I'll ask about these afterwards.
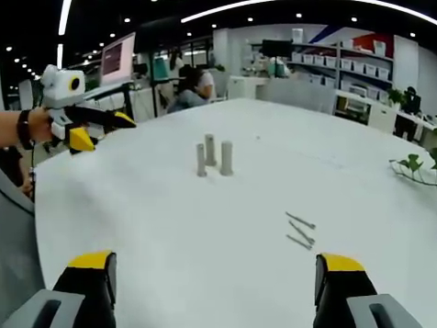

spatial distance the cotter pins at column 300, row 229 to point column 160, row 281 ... 19 cm
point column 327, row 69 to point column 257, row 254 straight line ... 547 cm
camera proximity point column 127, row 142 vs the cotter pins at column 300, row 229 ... the cotter pins at column 300, row 229
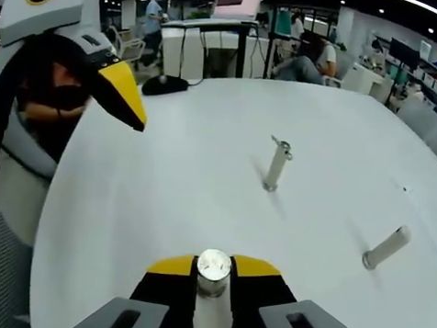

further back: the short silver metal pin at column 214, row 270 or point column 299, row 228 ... point column 299, row 228
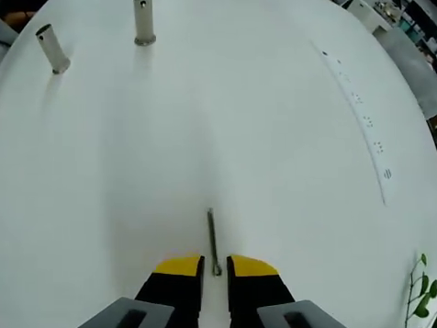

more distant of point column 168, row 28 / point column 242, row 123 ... point column 168, row 28
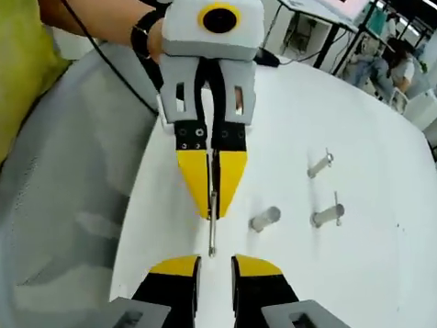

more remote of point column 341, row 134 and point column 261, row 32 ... point column 341, row 134
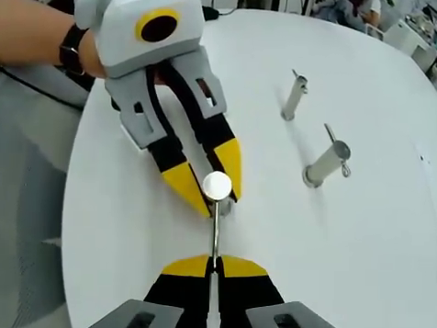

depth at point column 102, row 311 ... 13 cm
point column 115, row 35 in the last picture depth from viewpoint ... 8 cm
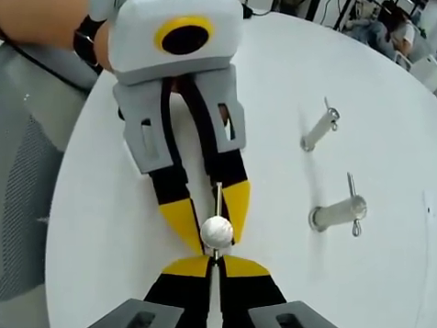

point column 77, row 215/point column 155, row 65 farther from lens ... point column 77, row 215
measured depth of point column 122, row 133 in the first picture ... 65 cm
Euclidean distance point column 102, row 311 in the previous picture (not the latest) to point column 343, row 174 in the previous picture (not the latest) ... 27 cm
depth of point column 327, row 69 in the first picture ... 411 cm
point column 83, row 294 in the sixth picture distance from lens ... 13 cm
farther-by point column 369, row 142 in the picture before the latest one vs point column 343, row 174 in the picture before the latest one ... 8 cm
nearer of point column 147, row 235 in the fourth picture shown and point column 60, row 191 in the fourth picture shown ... point column 60, row 191 in the fourth picture shown
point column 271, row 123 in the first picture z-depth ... 71 cm
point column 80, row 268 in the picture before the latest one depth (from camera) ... 15 cm
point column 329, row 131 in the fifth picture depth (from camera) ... 15 cm
